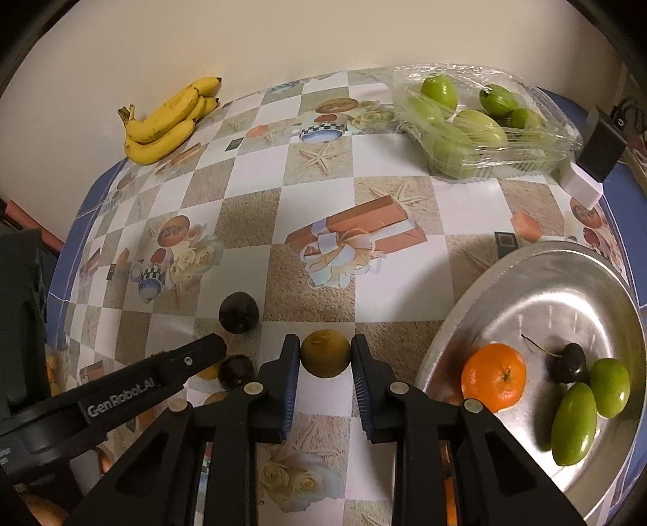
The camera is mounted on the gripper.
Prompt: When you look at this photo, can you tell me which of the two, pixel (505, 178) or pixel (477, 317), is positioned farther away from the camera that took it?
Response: pixel (505, 178)

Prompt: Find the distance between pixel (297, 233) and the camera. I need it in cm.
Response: approx. 19.5 cm

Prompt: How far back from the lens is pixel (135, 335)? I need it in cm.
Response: approx. 20.5 cm

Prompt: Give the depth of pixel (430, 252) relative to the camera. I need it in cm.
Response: approx. 16.3 cm

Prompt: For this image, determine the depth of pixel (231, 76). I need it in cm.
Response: approx. 30.3 cm

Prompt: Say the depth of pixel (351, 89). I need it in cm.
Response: approx. 26.2 cm

